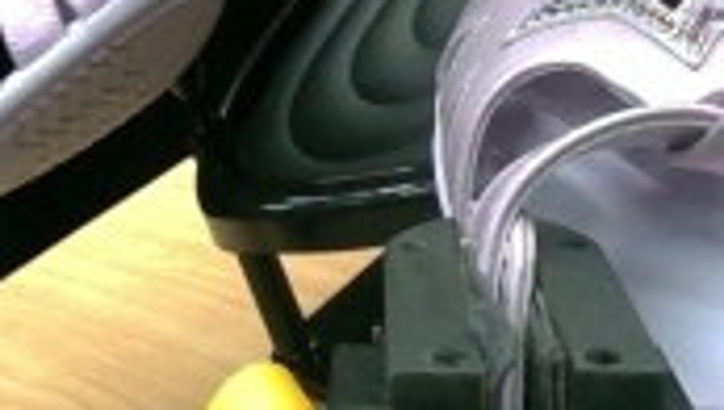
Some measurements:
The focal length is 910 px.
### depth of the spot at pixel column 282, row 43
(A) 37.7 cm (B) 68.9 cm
A

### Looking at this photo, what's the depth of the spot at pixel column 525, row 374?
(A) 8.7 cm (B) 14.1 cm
A

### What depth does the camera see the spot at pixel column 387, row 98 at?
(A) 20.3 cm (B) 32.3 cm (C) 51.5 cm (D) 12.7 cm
B

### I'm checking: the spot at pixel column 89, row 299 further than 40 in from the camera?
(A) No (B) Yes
A

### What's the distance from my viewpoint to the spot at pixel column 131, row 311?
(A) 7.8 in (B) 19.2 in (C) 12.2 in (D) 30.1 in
B

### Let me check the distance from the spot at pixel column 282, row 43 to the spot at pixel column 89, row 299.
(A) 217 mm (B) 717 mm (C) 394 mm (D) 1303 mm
A

